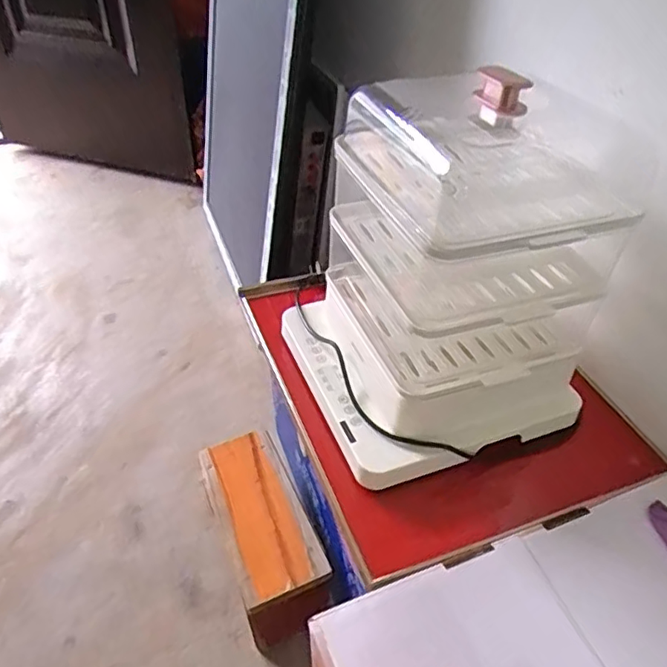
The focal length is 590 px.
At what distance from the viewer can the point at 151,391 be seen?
1.329 metres

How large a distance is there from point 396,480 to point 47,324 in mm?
1158

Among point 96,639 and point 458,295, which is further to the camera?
point 96,639

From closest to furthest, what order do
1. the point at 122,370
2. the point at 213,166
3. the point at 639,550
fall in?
the point at 639,550
the point at 122,370
the point at 213,166

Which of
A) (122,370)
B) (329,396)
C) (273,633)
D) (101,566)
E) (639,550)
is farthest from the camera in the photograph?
(122,370)

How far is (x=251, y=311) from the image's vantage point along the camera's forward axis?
3.192 ft

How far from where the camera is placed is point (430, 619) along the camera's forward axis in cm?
57.5

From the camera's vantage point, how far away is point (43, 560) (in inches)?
39.72

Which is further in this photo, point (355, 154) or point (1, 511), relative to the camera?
point (1, 511)

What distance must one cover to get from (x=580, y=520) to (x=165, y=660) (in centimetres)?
66.1

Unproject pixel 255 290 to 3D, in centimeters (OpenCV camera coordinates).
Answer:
(-12.9, -7.2, 97.5)

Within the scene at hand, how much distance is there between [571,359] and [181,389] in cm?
88.5

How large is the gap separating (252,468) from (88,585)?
0.348 m

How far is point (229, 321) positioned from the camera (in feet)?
4.658

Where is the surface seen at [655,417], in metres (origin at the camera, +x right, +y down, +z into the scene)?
(0.394, 0.102, 0.716)

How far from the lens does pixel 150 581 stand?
999mm

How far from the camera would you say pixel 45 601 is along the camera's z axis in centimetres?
95.5

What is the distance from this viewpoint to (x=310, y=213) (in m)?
1.586

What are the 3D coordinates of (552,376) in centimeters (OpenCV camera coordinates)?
(27.3, 5.3, 73.2)

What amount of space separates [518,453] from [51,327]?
1.213 m

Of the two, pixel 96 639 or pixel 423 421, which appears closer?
pixel 423 421

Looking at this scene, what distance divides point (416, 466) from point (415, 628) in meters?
0.178

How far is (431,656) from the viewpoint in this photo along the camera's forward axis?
1.836 feet
